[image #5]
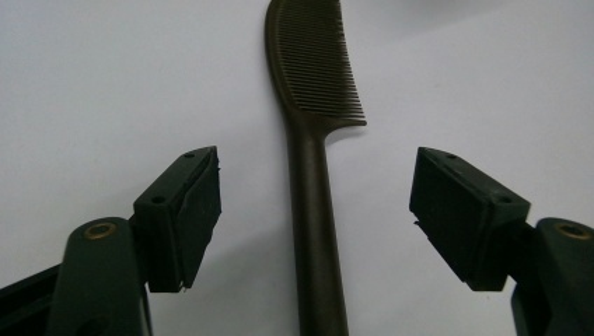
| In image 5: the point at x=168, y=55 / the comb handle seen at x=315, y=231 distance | 125 mm |
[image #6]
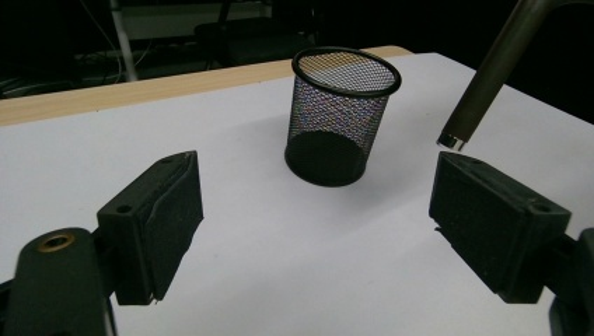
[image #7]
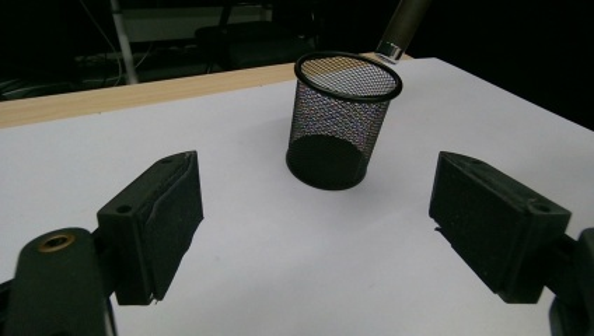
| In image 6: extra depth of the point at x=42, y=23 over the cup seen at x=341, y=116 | 966 mm |
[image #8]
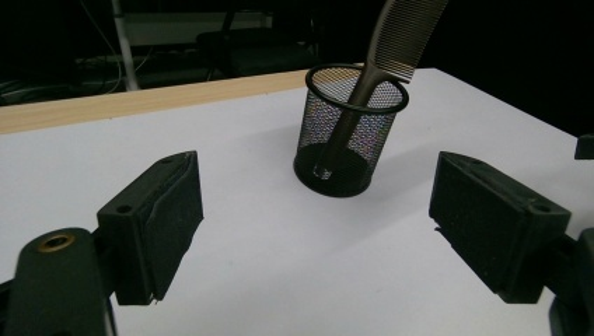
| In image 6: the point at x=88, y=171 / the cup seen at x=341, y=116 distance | 221 mm |
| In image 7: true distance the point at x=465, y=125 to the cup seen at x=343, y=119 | 264 mm |
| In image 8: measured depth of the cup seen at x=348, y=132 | 250 mm |
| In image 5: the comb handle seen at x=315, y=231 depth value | 134 mm |
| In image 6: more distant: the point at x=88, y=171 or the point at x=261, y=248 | the point at x=88, y=171 |
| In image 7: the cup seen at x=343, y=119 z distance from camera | 238 mm |
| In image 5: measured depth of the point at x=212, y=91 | 163 mm |
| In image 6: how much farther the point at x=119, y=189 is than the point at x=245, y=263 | 36 mm |
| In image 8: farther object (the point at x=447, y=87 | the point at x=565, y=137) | the point at x=447, y=87 |
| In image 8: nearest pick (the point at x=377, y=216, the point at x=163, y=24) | the point at x=377, y=216 |
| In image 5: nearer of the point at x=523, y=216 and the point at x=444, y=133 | the point at x=523, y=216 |
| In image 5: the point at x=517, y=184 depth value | 177 mm |
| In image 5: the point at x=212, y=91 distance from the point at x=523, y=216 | 145 mm |
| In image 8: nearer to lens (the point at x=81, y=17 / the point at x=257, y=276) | the point at x=257, y=276 |
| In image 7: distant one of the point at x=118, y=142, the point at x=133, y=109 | the point at x=133, y=109 |
